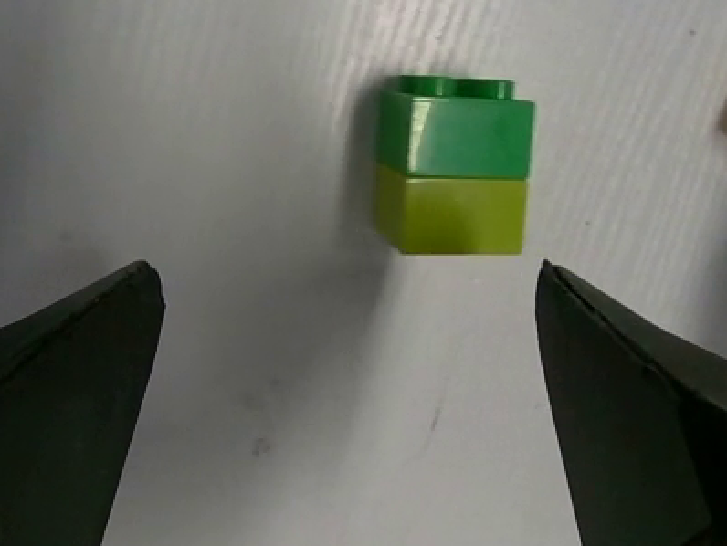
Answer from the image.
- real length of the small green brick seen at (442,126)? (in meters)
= 0.039
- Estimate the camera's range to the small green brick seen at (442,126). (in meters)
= 0.168
